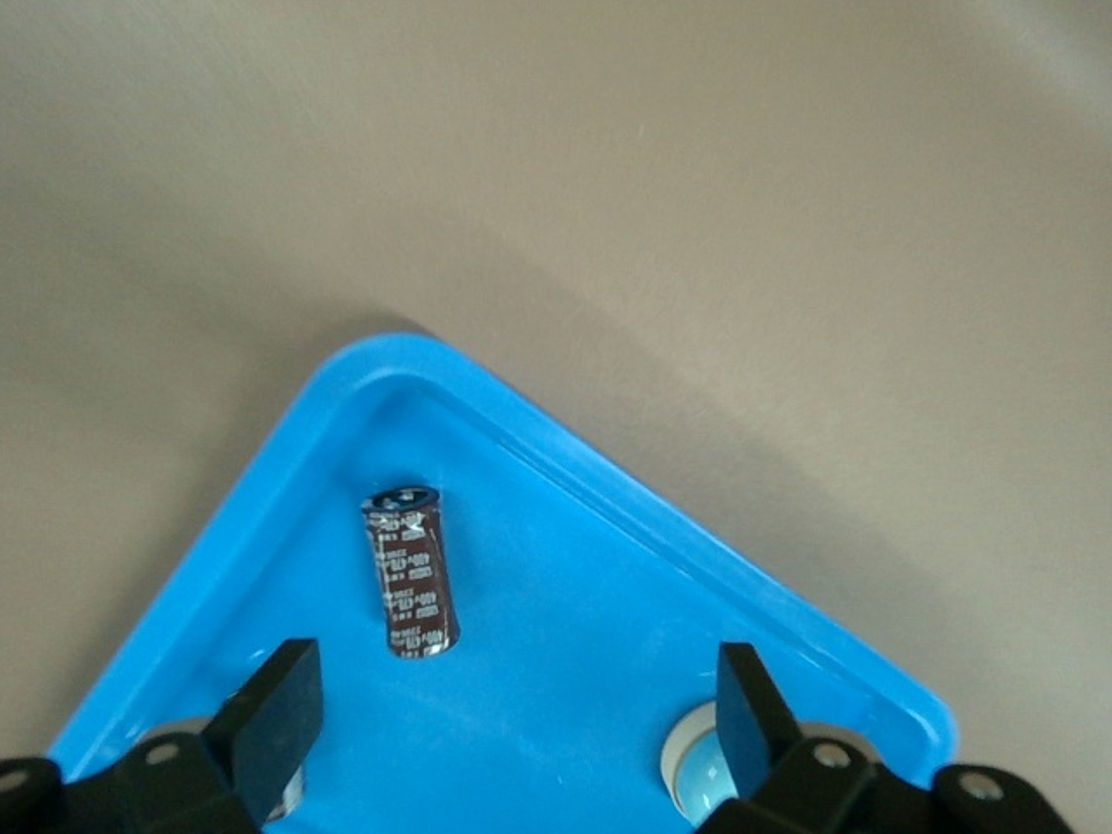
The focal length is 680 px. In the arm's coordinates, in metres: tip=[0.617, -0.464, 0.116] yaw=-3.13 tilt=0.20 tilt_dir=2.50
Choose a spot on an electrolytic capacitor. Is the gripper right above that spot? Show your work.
Electrolytic capacitor: pixel (412, 572)
Spot straight below the gripper: (489, 517)
Error right in the picture ≈ -0.030 m
Error up in the picture ≈ -0.013 m
Picture right, in the arm's axes = (cos(yaw), sin(yaw)) = (cos(-3.13), sin(-3.13)) = (-1.000, -0.012)
Picture up, in the arm's axes = (-sin(yaw), cos(yaw)) = (0.012, -1.000)
Move = error right × picture right + error up × picture up = -0.030 × (-1.000, -0.012) + (-0.013) × (0.012, -1.000) = (0.030, 0.013) m
New position = tip + move = (0.617, -0.464) + (0.030, 0.013) = (0.647, -0.451) m
Length of the move = √(0.030² + 0.013²) = 0.033 m
Lined up (within 0.02 m)? 0.033 ≥ 0.02, so no
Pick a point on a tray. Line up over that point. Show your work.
Tray: pixel (574, 695)
Spot straight below the gripper: (489, 517)
Error right in the picture ≈ 0.034 m
Error up in the picture ≈ -0.088 m
Picture right, in the arm's axes = (cos(yaw), sin(yaw)) = (cos(-3.13), sin(-3.13)) = (-1.000, -0.012)
Picture up, in the arm's axes = (-sin(yaw), cos(yaw)) = (0.012, -1.000)
Move = error right × picture right + error up × picture up = 0.034 × (-1.000, -0.012) + (-0.088) × (0.012, -1.000) = (-0.035, 0.088) m
New position = tip + move = (0.617, -0.464) + (-0.035, 0.088) = (0.582, -0.376) m
Length of the move = √((-0.035)² + 0.088²) = 0.095 m
Lined up before the move (within 0.02 m)? 0.095 ≥ 0.02, so no
